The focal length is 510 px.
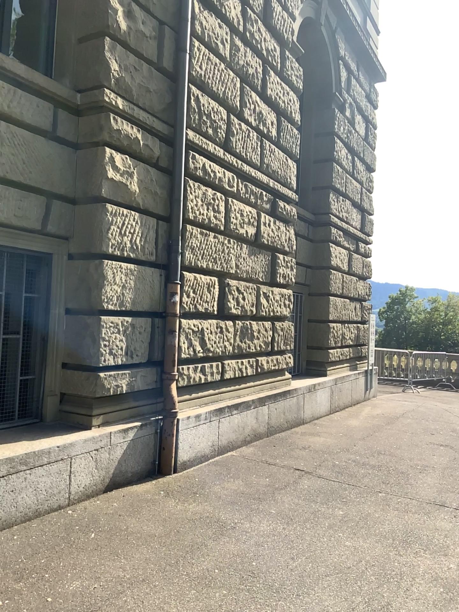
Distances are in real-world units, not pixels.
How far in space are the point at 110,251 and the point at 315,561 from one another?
3069mm

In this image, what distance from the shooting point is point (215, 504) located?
4344 mm

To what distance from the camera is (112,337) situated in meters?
4.76

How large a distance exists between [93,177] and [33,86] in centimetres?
88

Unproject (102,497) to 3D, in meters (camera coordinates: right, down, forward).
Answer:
(-1.07, 1.69, 4.36)

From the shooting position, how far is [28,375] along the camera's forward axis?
4.51 metres

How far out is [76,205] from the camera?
4668 mm

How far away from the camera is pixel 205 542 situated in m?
3.63

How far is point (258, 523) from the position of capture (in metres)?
4.05

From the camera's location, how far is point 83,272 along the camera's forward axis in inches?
184

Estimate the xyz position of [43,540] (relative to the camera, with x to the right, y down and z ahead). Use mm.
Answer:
(-1249, 1622, 3443)

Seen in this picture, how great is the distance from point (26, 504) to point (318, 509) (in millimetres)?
2374

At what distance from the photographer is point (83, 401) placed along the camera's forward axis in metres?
4.59

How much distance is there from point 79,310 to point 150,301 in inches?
27.6

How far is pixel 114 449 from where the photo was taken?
453 cm

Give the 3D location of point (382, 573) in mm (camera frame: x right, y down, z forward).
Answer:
(998, 1780, 3316)

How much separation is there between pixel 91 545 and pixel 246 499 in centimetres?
153
